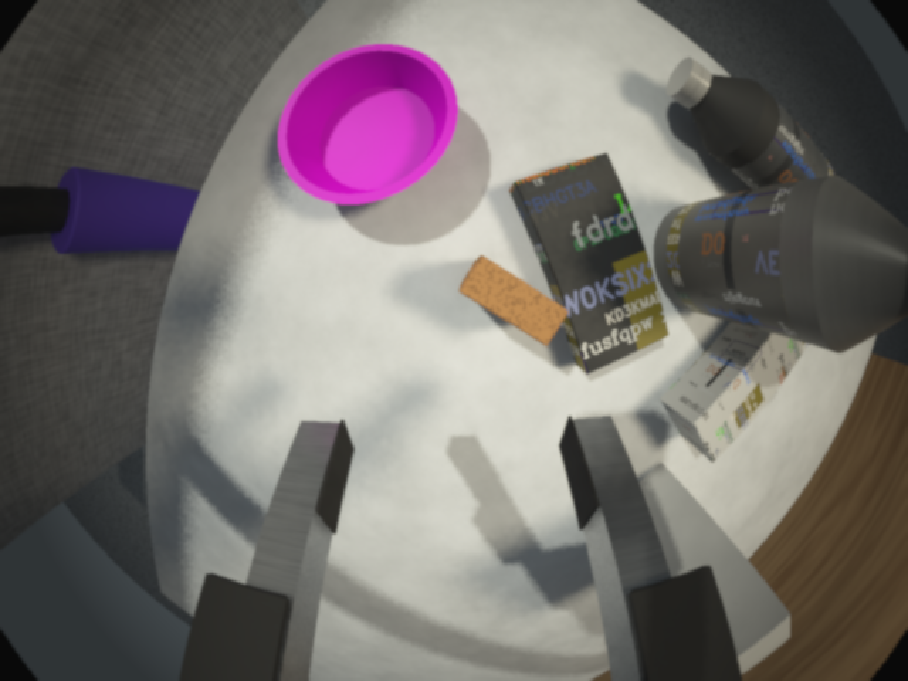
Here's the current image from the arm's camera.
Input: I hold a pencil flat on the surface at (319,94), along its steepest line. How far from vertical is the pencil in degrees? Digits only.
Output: 17
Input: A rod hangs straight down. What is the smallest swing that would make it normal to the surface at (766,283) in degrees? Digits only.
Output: 90
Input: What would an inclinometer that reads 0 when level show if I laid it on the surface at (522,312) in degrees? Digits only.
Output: 0
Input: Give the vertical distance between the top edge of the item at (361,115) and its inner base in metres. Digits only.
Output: 0.026
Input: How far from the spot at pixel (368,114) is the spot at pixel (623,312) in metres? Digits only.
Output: 0.172
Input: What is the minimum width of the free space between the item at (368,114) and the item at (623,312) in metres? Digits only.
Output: 0.036
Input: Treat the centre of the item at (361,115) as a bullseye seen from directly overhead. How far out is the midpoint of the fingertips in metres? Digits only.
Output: 0.133
